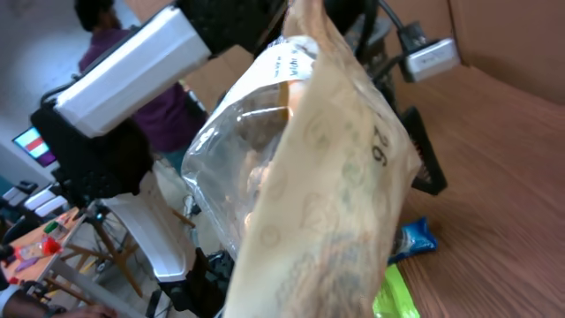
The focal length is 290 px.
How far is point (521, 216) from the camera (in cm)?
43.6
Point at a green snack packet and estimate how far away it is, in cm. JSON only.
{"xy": [395, 291], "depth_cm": 44.2}
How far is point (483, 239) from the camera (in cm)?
43.9
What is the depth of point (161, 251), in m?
0.435
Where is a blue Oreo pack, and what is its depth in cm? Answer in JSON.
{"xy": [415, 239], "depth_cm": 45.9}
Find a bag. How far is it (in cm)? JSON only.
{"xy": [312, 164], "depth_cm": 7.1}
